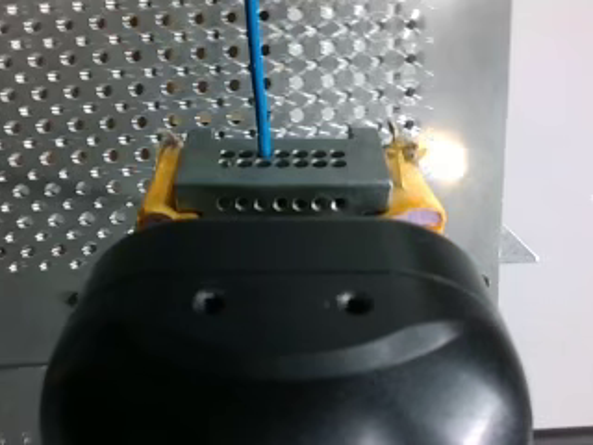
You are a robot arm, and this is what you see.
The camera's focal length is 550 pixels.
the connector near (x=284, y=182) → the spot at (x=165, y=125) length:
9.8 inches
the worktop near (x=10, y=112) distance from lens:
13.4 inches
farther-by the spot at (x=497, y=164) vs the connector near (x=284, y=182):
9.8 inches
estimated 3D distance, the worktop near (x=10, y=112) to the spot at (x=12, y=397):
7.7 inches
viewer distance to the spot at (x=12, y=397):
14.8 inches
direct distance the spot at (x=497, y=164)–the spot at (x=88, y=60):
10.6 inches
